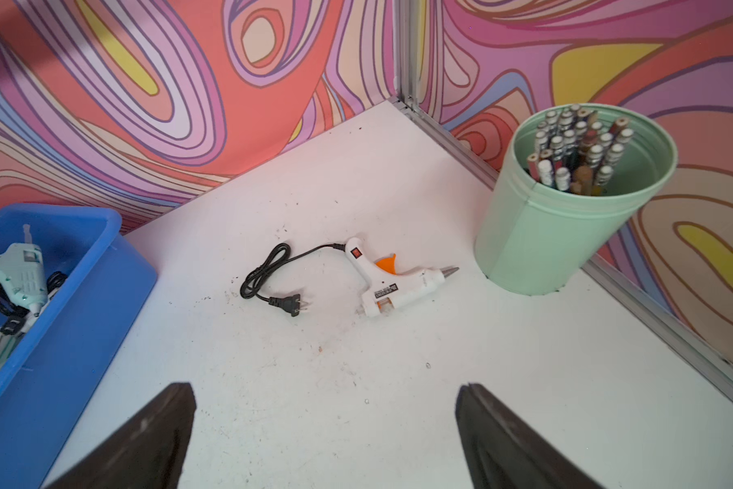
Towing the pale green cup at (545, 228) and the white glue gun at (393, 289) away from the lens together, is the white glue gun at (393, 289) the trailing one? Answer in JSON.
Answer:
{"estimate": "no"}
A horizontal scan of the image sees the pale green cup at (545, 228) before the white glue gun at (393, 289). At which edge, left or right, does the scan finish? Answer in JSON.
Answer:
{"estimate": "left"}
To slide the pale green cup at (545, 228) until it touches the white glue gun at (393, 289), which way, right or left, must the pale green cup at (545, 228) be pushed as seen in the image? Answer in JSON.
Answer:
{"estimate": "left"}
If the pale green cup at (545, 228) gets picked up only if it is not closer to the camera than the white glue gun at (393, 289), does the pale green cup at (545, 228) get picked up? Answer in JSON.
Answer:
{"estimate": "no"}
